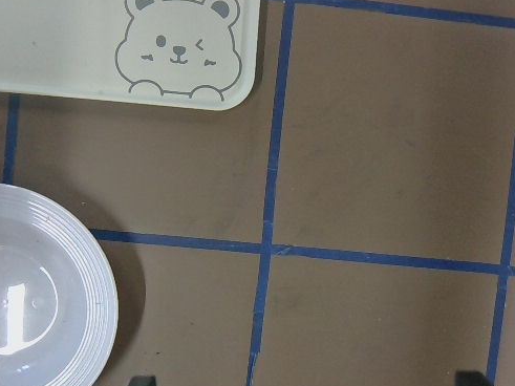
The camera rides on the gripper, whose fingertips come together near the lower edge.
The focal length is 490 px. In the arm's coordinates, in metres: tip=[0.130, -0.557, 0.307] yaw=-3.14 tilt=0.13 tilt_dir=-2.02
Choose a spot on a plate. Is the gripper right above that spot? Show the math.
Plate: pixel (23, 307)
Spot straight below the gripper: (262, 271)
Offset right in the picture ~ -0.225 m
Offset up in the picture ~ -0.029 m
Picture right, in the arm's axes = (cos(yaw), sin(yaw)) = (cos(-3.14), sin(-3.14)) = (-1.000, -0.002)
Picture up, in the arm's axes = (-sin(yaw), cos(yaw)) = (0.002, -1.000)
Move = offset right * picture right + offset up * picture up = -0.225 * (-1.000, -0.002) + (-0.029) * (0.002, -1.000) = (0.225, 0.029) m
Target = tip + move = (0.130, -0.557) + (0.225, 0.029) = (0.355, -0.528) m
Distance to move = sqrt(0.225**2 + 0.029**2) = 0.227 m
Lined up (within 0.02 m)? 0.227 >= 0.02, so no
